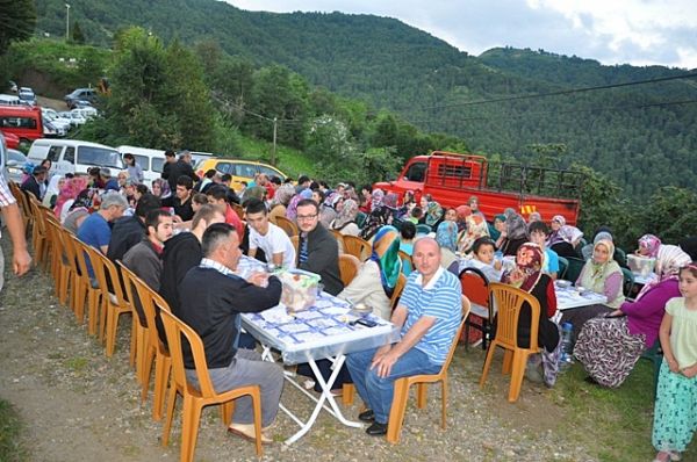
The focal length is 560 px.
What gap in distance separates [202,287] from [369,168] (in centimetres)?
3276

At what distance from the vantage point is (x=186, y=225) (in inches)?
240

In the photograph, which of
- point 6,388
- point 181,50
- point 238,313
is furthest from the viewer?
point 181,50

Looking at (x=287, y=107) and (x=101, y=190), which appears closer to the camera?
(x=101, y=190)

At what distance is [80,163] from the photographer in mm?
14164

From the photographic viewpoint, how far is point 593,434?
4164 millimetres

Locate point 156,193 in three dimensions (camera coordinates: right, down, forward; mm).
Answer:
(-3267, -641, 9461)

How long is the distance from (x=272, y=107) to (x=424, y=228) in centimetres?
4213

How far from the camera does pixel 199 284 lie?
307cm

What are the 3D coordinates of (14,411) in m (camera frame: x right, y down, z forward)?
(-2.29, 1.24, 3.82)

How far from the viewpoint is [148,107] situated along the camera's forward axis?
24141 mm

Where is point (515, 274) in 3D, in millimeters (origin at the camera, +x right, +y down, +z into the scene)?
(1376, 360, 4598)

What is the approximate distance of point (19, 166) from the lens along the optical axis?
45.6ft

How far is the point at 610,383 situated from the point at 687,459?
3.29ft

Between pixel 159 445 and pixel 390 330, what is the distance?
5.39 feet

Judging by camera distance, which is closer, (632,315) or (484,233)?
(632,315)

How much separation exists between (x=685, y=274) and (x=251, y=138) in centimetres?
4405

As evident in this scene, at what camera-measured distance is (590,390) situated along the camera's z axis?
4879 mm

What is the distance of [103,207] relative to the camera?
18.4 feet

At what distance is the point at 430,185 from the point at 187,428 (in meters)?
11.5

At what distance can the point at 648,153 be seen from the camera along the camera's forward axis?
50.8 metres

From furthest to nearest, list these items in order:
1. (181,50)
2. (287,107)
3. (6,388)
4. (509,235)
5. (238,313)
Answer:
(287,107), (181,50), (509,235), (6,388), (238,313)
